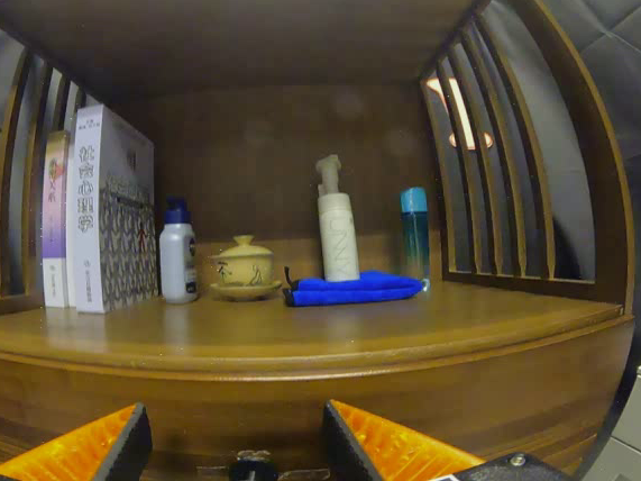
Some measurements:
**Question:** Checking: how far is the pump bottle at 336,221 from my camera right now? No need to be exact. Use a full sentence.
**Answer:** The photo places the pump bottle at 336,221 at a depth of 45 cm.

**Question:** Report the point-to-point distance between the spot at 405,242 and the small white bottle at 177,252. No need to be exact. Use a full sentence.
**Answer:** The real-world distance between the spot at 405,242 and the small white bottle at 177,252 is approximately 28 cm.

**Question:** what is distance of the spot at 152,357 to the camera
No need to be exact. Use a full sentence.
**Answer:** Measured from the camera, the spot at 152,357 is 17 cm away.

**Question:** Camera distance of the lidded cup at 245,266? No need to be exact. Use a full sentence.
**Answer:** Relative to the camera, the lidded cup at 245,266 sits at a depth of 39 cm.

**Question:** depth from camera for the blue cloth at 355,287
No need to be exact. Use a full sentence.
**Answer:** Measured from the camera, the blue cloth at 355,287 is 36 cm away.

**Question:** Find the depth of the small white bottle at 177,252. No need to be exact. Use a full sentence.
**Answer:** Measured from the camera, the small white bottle at 177,252 is 38 cm away.

